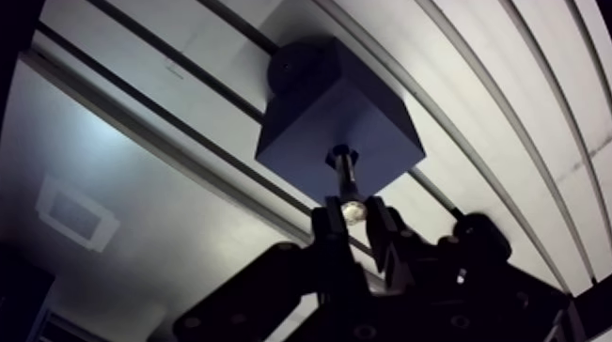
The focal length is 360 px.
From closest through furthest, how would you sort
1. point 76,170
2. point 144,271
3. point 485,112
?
1. point 485,112
2. point 76,170
3. point 144,271

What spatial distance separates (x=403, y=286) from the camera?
11.6 centimetres

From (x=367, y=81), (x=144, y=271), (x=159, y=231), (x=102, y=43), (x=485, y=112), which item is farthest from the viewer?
(x=144, y=271)

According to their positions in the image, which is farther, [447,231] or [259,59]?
[447,231]

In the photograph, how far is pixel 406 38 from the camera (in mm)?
235

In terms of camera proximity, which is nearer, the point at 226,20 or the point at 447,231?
the point at 226,20

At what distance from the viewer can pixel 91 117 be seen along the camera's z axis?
26.3 centimetres

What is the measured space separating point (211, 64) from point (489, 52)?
0.207 m

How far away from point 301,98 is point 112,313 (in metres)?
0.493

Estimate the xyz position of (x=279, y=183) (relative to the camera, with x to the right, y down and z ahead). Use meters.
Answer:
(-0.023, 0.011, 0.321)

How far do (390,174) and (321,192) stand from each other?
4.6 cm

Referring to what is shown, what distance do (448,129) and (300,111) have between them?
0.507ft

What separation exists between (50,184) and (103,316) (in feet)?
0.984

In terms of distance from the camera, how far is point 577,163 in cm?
29.8

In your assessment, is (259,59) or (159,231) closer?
(259,59)

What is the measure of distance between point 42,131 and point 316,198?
10.23 inches

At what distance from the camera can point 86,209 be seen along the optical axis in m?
0.332

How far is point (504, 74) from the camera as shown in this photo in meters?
0.246

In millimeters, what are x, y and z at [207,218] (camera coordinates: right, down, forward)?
(-94, 45, 334)

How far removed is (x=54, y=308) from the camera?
1.666 feet

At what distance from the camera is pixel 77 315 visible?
50.8cm

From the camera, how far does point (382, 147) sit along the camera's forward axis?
20.8 centimetres

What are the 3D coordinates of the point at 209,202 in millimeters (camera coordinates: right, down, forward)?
(-88, 29, 320)
